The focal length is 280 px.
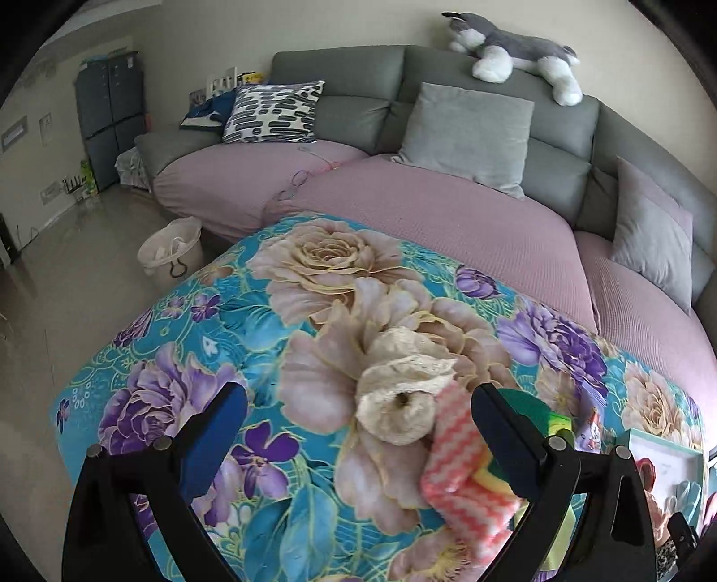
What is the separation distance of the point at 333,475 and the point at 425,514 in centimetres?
9.0

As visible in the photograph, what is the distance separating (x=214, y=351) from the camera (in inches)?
10.92

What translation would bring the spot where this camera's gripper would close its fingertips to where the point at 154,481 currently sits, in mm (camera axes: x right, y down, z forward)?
(-53, 11, -84)

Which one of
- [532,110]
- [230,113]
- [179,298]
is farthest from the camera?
[230,113]

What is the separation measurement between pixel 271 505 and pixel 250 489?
0.075 ft

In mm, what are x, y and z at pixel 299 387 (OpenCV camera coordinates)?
(-57, 77, 260)

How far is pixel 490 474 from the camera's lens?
0.534 feet

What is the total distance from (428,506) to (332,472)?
0.091 m

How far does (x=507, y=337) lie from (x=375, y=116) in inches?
38.30

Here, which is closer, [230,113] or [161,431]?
[161,431]

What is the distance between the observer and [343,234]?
440mm

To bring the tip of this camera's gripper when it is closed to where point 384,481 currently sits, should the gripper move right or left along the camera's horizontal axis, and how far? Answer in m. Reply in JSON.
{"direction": "right", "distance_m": 0.024}

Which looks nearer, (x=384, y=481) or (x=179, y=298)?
(x=384, y=481)

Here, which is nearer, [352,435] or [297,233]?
[352,435]

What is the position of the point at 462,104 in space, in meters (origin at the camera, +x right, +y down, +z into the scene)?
(0.330, -0.643, 0.645)

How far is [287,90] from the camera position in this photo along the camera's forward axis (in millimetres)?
855

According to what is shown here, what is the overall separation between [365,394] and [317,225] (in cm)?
32.3

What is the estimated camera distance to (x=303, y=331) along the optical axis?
299 millimetres

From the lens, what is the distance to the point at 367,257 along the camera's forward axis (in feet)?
1.308

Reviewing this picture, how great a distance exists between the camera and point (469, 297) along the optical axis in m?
0.358

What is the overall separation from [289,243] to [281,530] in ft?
1.238

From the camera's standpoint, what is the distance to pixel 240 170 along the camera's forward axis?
2.357 feet

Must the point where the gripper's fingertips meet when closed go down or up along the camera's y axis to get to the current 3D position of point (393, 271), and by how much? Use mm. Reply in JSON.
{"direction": "up", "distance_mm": 86}

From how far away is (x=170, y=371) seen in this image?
9.76 inches

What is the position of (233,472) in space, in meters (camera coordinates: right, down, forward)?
(-0.112, 0.147, 0.197)

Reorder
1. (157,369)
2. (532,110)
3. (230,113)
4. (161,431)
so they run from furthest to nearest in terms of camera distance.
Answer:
(230,113), (532,110), (157,369), (161,431)

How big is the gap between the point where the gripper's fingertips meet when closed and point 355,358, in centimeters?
15.5
